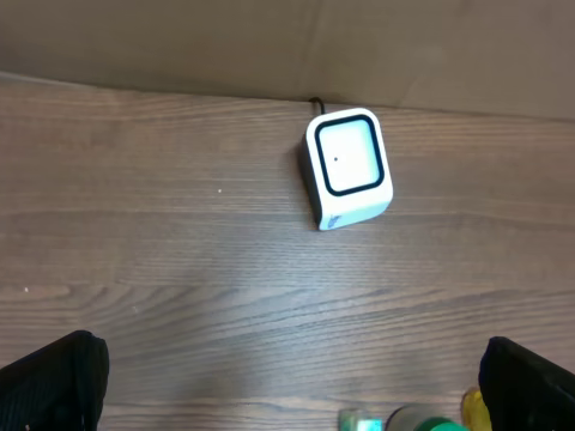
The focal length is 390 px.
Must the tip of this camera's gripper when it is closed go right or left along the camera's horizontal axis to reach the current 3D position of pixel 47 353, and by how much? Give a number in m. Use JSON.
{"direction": "left", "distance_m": 0.048}

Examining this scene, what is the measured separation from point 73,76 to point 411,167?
1.520ft

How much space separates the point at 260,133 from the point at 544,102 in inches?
16.04

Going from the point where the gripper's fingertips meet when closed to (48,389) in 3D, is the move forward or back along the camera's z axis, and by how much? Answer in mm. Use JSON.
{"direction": "back", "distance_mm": 18}

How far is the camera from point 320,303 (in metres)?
0.46

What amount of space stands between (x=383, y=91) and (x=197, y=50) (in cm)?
24.9

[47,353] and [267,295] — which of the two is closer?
[47,353]

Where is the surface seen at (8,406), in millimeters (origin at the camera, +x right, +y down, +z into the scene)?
(-48, 33, 67)

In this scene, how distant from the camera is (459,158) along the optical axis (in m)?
0.55

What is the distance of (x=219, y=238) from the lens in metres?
0.47

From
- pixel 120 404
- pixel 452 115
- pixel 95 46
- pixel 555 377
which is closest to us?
pixel 555 377

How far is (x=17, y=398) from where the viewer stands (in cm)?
6.8

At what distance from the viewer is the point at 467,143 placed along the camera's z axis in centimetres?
55.4

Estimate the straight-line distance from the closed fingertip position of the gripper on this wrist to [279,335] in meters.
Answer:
0.37

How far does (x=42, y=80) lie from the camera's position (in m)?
0.50

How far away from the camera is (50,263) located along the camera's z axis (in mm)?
436

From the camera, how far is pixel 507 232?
522mm

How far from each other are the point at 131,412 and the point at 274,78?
0.42 m

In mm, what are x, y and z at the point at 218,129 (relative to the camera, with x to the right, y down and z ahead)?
(-90, -112, 509)

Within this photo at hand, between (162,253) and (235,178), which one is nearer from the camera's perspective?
(162,253)

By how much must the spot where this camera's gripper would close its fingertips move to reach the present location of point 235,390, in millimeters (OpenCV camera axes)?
(-57, 158, 329)

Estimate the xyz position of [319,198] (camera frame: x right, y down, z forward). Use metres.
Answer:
(0.036, -0.020, 0.440)

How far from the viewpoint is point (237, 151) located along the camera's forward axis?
504 mm

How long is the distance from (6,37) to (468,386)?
67.5cm

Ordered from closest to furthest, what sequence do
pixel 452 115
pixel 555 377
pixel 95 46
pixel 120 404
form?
pixel 555 377 → pixel 120 404 → pixel 95 46 → pixel 452 115

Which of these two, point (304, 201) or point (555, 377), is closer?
point (555, 377)

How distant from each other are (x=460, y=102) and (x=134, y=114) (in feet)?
1.46
